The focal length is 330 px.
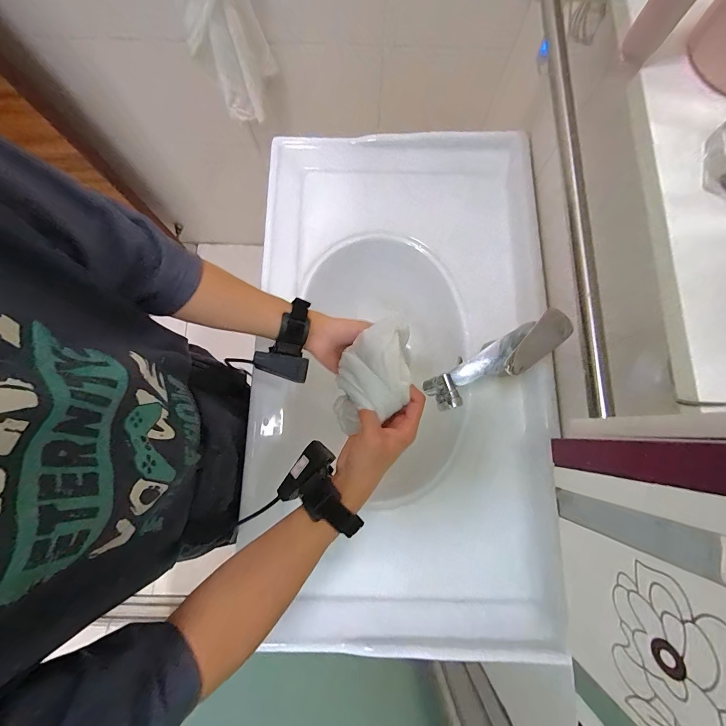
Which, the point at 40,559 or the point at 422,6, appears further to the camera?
the point at 422,6

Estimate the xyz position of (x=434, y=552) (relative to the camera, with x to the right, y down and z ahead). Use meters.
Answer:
(0.109, 0.287, 0.507)

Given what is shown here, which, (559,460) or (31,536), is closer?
(31,536)

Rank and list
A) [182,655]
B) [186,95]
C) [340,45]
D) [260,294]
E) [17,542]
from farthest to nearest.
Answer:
[186,95]
[340,45]
[260,294]
[182,655]
[17,542]

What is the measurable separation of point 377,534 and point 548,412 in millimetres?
326

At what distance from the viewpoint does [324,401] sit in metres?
0.612

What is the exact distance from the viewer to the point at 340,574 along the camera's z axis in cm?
49.7

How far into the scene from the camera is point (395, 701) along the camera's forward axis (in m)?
0.766

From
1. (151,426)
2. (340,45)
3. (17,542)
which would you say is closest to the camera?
(17,542)

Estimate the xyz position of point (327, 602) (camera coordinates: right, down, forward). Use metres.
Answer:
(-0.051, 0.338, 0.474)

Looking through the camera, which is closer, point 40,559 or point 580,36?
point 40,559

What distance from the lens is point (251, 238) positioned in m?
1.150

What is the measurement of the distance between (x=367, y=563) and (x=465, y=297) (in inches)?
18.05

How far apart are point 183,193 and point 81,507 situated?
110.3 cm

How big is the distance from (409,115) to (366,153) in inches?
8.87

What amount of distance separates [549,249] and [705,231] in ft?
1.324

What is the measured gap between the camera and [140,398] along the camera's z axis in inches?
11.26

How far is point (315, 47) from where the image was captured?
69.2cm

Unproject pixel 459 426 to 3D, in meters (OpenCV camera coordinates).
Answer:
(0.163, 0.108, 0.565)

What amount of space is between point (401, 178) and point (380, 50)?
0.975ft

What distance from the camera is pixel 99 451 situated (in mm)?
239

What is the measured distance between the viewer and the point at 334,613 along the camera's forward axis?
1.529 ft

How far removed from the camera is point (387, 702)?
0.760 m
